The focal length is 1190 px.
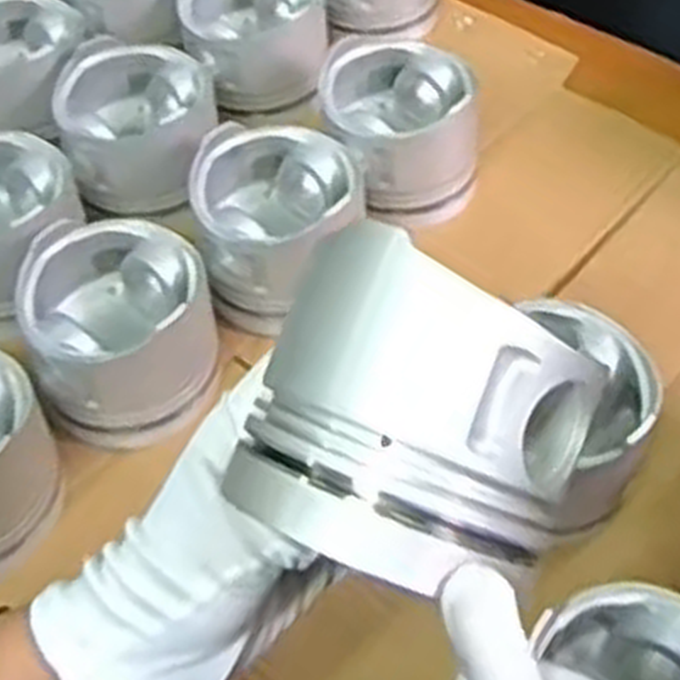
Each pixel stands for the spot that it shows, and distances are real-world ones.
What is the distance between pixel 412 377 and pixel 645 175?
19.42 inches

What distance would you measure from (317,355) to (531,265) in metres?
0.402

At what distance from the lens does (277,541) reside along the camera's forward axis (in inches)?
15.43

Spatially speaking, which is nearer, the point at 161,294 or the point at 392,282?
the point at 392,282

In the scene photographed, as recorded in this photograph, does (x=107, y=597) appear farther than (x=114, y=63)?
No

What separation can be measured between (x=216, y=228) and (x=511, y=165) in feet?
0.750

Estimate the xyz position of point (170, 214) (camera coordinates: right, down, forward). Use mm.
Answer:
(-109, -81, 764)

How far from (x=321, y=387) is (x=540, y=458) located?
7.2cm

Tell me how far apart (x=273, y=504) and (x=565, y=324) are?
0.305 m

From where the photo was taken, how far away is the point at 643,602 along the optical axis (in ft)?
1.800

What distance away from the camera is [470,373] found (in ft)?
1.139

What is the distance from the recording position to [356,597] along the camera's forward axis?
2.006 ft

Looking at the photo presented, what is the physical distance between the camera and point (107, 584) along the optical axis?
1.359 ft

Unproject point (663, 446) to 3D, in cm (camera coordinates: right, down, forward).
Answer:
(18.2, 5.9, 67.9)

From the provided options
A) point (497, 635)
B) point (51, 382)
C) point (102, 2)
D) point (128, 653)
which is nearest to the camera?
point (497, 635)

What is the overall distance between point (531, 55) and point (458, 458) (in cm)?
60.6

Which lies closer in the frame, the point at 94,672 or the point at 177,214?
the point at 94,672

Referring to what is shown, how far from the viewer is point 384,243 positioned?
37.3 centimetres

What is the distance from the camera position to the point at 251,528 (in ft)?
1.285

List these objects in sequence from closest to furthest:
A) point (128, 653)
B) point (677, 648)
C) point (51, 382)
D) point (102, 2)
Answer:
point (128, 653)
point (677, 648)
point (51, 382)
point (102, 2)

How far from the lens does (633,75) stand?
86.3 cm

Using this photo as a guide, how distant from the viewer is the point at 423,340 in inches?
14.09

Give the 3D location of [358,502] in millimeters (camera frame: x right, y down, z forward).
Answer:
(6, 48, 369)
